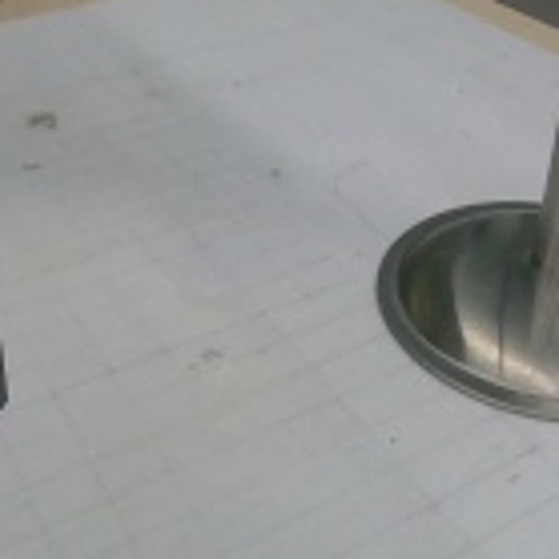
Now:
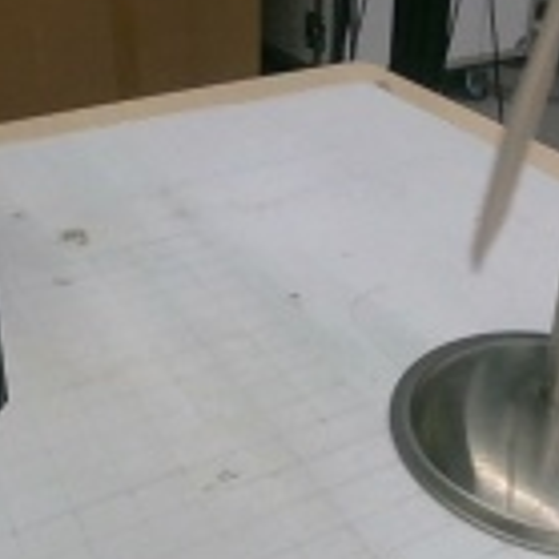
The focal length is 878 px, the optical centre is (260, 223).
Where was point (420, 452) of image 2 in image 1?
[408, 323]
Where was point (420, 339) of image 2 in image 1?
[407, 212]
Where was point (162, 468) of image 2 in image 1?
[145, 349]
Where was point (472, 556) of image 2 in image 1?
[464, 424]
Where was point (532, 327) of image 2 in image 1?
[523, 197]
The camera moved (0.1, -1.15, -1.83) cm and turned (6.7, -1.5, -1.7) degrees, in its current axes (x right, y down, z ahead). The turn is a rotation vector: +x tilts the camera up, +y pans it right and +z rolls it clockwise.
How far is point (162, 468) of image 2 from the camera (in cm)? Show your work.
Match in image 1: (145, 349)
Lens distortion: small
Corrected for the turn = (145, 349) rotated by (-6.7, 1.5, 1.7) degrees = (161, 452)
Parallax in y = 452 − 468 = -16 px
Pixels from centre = 452 − 223 = 229 px
Depth = (focal length × move down − pixels from centre × move ahead) / parallax = (878 × (-1.15) − 229 × (-1.83)) / (-16) = (-1009.7 − (-419.07)) / (-16) = -590.63 / (-16) = 36.9 cm
